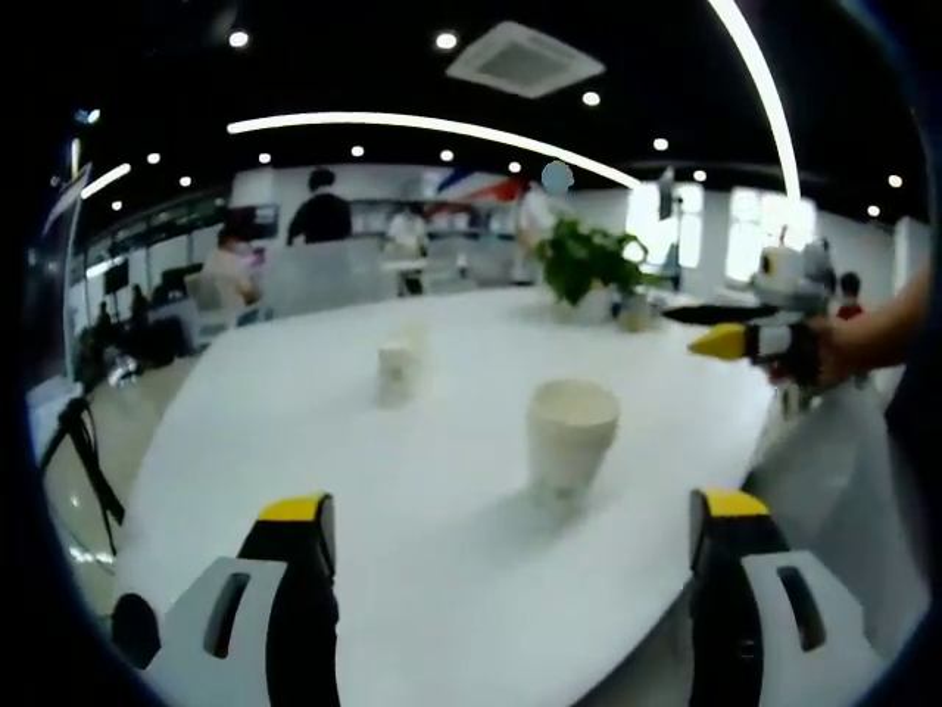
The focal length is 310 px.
To pick up the white paper cup at pixel (574, 413), how wide is it across in m? Just the number. -> 0.06
For this image, determine the depth of the potted plant at pixel (586, 268). In m, please. Just the number. -> 0.79
